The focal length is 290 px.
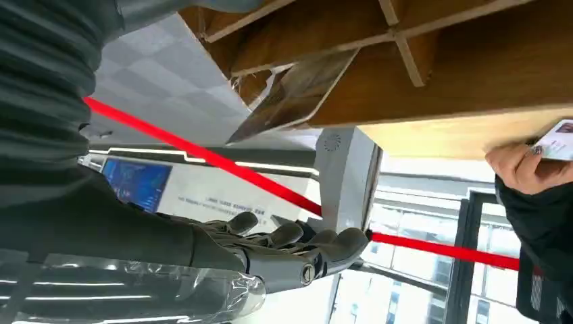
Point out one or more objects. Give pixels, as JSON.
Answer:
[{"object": "box", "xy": [419, 61]}, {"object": "card", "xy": [558, 138]}]

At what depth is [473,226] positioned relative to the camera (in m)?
3.133

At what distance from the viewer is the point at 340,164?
1304 mm

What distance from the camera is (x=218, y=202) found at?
4267mm

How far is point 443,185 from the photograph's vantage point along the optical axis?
322.0 cm

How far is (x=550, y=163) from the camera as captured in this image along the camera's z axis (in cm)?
40.2

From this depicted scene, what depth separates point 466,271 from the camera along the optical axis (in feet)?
9.628

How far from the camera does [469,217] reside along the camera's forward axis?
10.378 feet

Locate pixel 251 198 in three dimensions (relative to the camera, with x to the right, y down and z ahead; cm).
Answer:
(-47.2, 45.5, 385.1)

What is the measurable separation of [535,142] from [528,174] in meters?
0.044

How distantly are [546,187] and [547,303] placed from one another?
765 mm

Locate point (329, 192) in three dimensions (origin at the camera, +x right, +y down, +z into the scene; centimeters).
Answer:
(18.7, 12.2, 128.7)

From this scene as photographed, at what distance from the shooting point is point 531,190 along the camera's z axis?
1.351 ft
